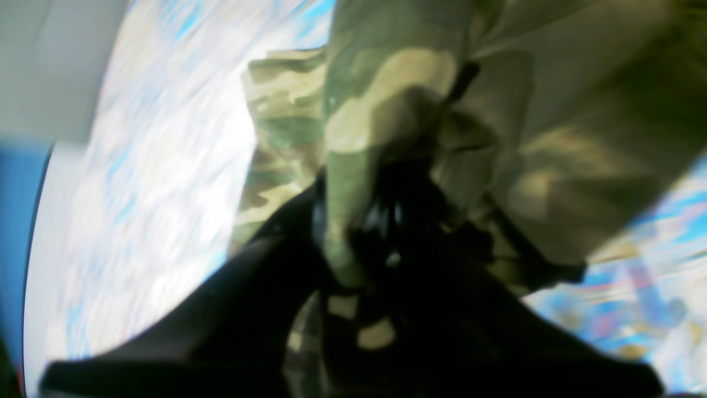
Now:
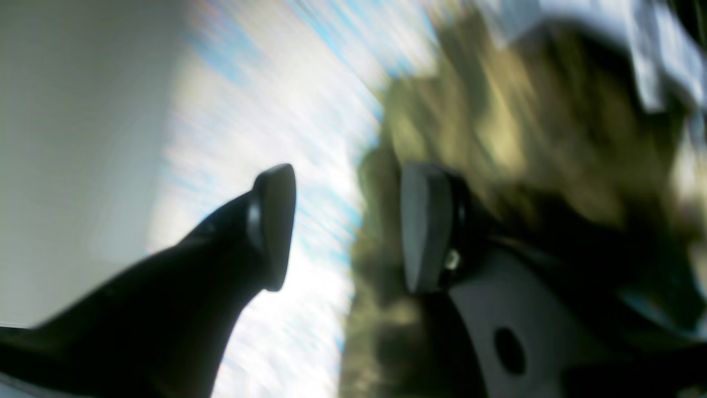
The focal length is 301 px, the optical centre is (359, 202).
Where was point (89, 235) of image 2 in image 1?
[51, 47]
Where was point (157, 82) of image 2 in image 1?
out of view
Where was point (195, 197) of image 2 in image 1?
[186, 20]
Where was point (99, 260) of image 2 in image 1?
[63, 82]
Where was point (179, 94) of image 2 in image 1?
out of view
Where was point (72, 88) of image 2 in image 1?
out of view
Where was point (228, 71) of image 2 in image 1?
out of view
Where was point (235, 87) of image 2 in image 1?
out of view
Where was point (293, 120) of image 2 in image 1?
out of view
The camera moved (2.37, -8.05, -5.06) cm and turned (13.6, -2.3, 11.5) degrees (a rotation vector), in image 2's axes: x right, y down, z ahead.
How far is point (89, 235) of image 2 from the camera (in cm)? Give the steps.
Match in image 1: (51, 47)
Lens distortion: too large to triangulate
Depth by eye ≈ 50.4 cm
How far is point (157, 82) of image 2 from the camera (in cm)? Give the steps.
Match in image 1: out of view, so can't triangulate
Depth by eye ≈ 54.6 cm
